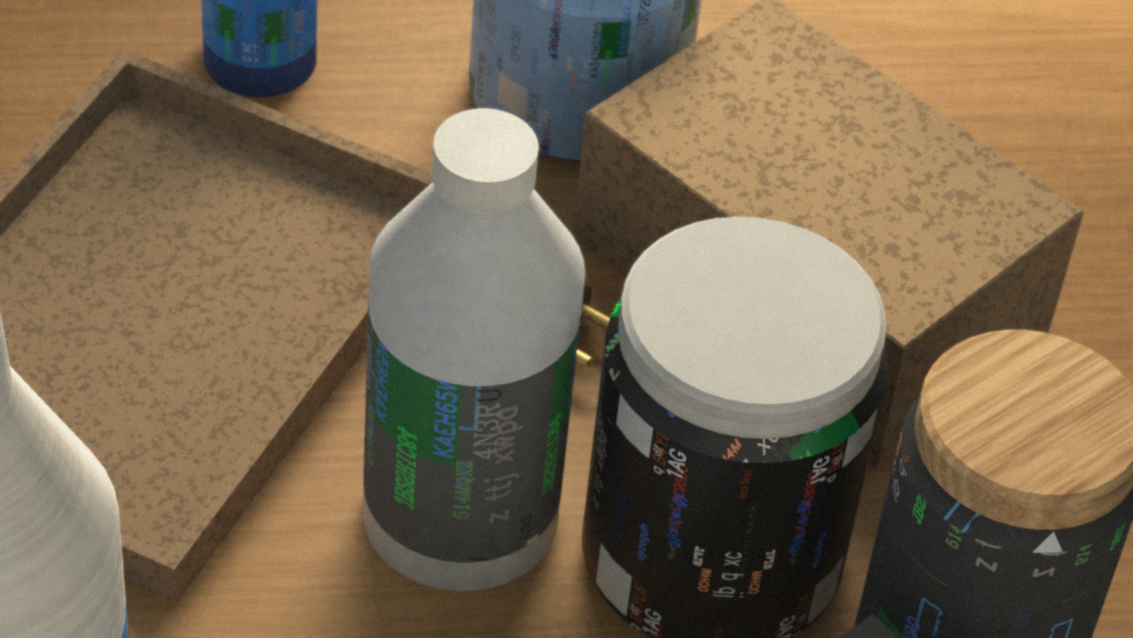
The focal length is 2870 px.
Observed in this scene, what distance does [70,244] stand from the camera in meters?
1.008

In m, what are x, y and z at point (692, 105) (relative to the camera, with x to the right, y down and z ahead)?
(0.043, -0.074, 0.991)

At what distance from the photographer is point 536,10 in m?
1.004

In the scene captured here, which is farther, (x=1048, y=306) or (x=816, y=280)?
(x=1048, y=306)

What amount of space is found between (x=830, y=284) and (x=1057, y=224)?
13.9 cm

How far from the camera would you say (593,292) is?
1.015 metres

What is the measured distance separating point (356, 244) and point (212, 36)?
103mm

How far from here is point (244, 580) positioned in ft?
3.016

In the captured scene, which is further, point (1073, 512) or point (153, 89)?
point (153, 89)

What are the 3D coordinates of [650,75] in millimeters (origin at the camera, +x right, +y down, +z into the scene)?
(29, -85, 1000)

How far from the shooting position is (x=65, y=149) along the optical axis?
103.1 centimetres

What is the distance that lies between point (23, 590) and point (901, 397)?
14.46 inches

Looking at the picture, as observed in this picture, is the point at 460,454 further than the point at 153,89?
No

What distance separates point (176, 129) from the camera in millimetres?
1051

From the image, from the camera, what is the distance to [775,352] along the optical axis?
32.99 inches

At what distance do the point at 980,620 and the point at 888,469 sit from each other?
0.470ft

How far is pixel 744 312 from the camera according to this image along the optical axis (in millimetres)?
848

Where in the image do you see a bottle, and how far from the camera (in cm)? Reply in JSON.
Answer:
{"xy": [470, 363], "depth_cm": 84.1}

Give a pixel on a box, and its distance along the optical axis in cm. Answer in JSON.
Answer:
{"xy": [831, 177], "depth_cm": 97.2}
